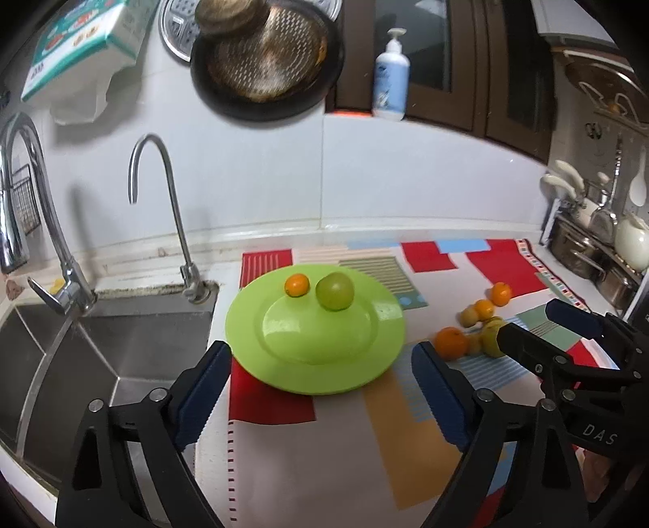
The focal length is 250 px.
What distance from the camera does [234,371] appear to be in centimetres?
23.6

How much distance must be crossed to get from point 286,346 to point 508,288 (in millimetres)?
358

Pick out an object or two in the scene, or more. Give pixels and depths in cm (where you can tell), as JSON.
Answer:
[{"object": "worktop", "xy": [308, 459], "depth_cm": 17.4}, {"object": "green plate", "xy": [365, 361], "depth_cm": 25.2}, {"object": "green apple", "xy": [334, 291], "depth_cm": 30.7}, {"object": "sink", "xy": [101, 349]}]

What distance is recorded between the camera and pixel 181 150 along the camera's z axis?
0.32 meters

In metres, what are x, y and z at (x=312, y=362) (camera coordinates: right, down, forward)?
(-0.009, 0.093, 0.258)

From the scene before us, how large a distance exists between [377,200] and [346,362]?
30.8 cm

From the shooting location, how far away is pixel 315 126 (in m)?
0.34

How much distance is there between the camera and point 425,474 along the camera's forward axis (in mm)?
154

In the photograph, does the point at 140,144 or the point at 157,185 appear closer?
the point at 140,144

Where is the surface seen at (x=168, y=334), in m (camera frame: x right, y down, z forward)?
(-0.227, 0.086, 0.313)

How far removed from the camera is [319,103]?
1.059ft

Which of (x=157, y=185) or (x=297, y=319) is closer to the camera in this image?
(x=297, y=319)

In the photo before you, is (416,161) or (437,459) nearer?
(437,459)

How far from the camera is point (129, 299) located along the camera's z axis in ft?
1.17

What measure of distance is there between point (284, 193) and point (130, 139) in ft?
0.99

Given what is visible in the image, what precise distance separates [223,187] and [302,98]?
7.54 inches

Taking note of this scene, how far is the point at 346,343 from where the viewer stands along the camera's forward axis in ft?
0.93

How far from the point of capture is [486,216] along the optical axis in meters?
0.50
